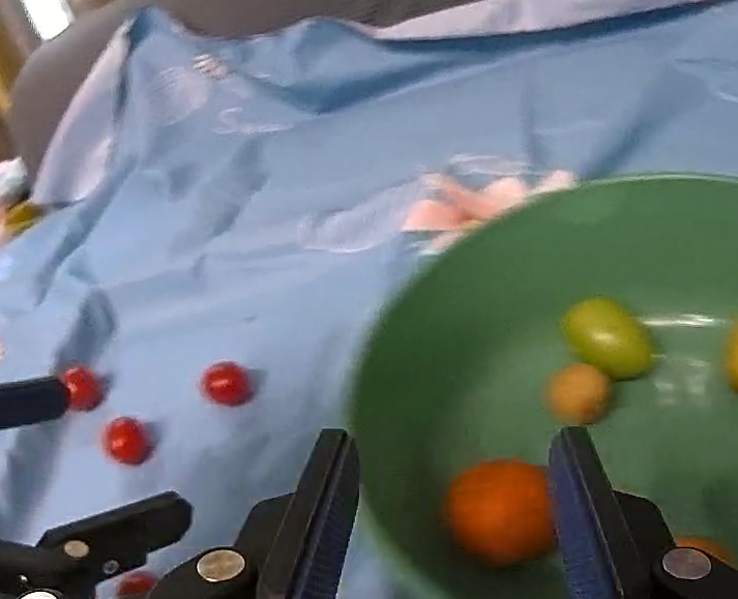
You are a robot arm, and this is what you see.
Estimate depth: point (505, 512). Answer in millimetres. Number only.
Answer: 210
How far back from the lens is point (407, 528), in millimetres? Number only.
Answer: 209
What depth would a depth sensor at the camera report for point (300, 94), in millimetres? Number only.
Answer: 648
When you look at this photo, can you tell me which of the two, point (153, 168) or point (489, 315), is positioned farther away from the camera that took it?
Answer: point (153, 168)
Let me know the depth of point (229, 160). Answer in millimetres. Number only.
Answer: 585
